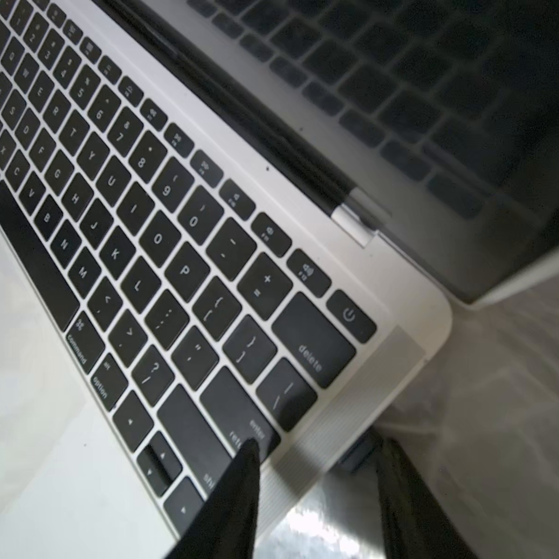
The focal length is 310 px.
Can you confirm the wireless mouse receiver at (x=358, y=452) lies to the right of the end effector?
Answer: Yes.
